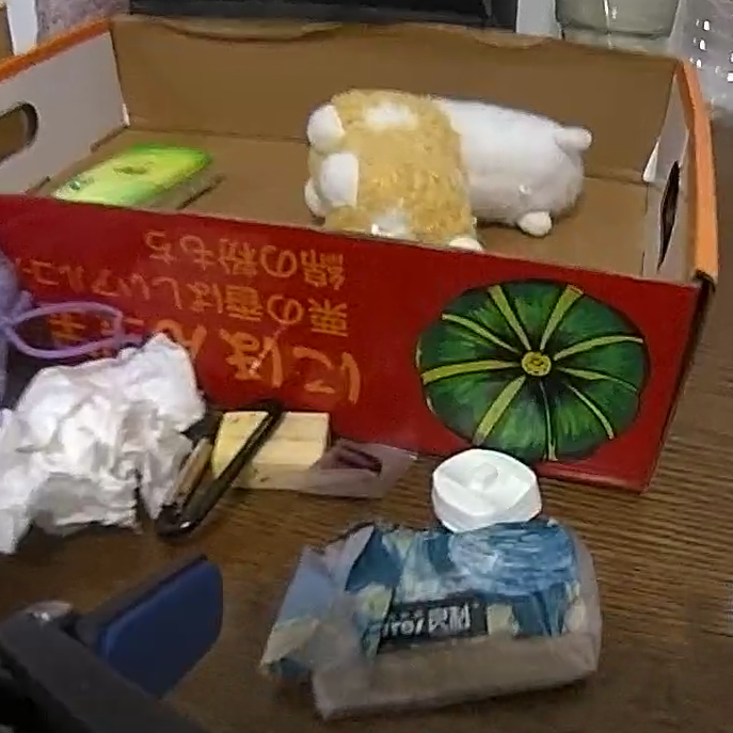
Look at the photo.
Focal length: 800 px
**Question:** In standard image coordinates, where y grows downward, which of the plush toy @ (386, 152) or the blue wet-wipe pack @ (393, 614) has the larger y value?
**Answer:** the blue wet-wipe pack

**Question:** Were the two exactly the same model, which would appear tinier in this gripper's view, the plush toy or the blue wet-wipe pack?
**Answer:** the plush toy

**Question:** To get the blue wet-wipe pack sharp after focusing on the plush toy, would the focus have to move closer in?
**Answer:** yes

